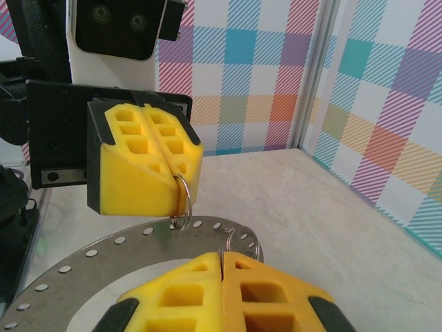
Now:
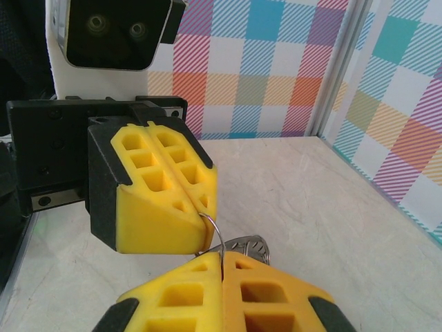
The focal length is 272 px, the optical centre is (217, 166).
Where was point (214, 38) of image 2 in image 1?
[196, 64]
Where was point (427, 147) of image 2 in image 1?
[393, 150]
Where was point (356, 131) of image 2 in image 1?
[332, 140]
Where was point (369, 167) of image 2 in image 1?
[346, 173]
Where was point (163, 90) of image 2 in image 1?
hidden
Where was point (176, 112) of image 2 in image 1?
moved
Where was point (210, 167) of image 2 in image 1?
moved
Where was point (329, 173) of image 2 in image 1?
[311, 181]
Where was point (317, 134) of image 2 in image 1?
[297, 146]
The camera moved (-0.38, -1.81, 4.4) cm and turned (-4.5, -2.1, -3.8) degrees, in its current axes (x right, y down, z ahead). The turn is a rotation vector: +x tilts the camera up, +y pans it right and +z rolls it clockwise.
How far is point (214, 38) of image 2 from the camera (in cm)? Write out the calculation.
Same point in image 1: (196, 64)
Lens distortion: small
With the camera's turn undone = (196, 64) rotated by (4.5, 2.1, 3.8) degrees = (213, 38)
Shift in x = 213 − 214 = -1 px, too small to triangulate
Depth by eye ≈ 64.4 cm
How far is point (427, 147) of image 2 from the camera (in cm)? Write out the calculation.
Same point in image 1: (393, 150)
Lens distortion: small
With the camera's turn undone = (393, 150) rotated by (4.5, 2.1, 3.8) degrees = (410, 140)
Shift in x = 410 − 427 = -17 px
Pixels from centre = 410 − 217 = 193 px
Depth = (focal length × move right − pixels from centre × move ahead) ÷ shift = (272 × (-0.38) − 193 × 4.4) ÷ (-17) = (-103.36 − 849.2) ÷ (-17) = -952.56 ÷ (-17) = 56.0 cm
